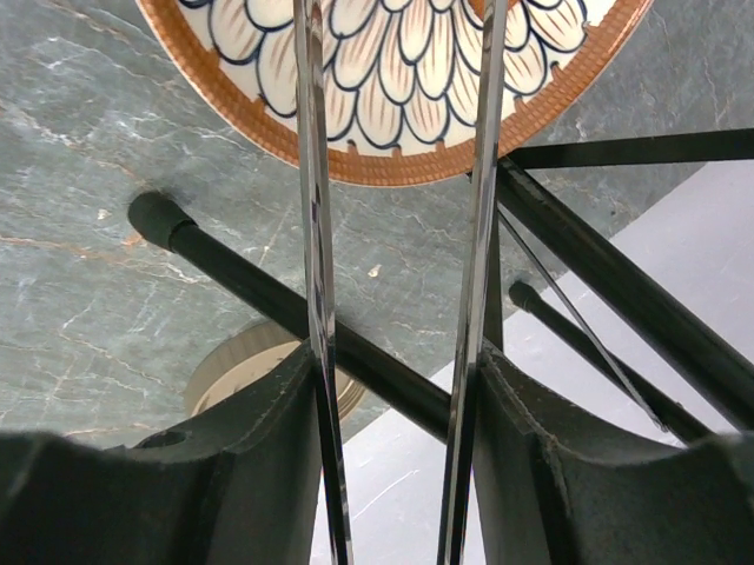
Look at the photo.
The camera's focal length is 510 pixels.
**Would a 1 centimetre advance of the TCP along its approach vector fall short of the stand legs @ 635,306?**
Yep.

**How far to the left or right of where the gripper is pointing is the stand legs @ 635,306?**
Right: 8.7 centimetres.

**I need the approach-axis distance from the fingertips to the plate @ 399,71.**
About 11.7 centimetres.

**aim check on the plate @ 399,71, tolerance 3.5 centimetres**
Yep.

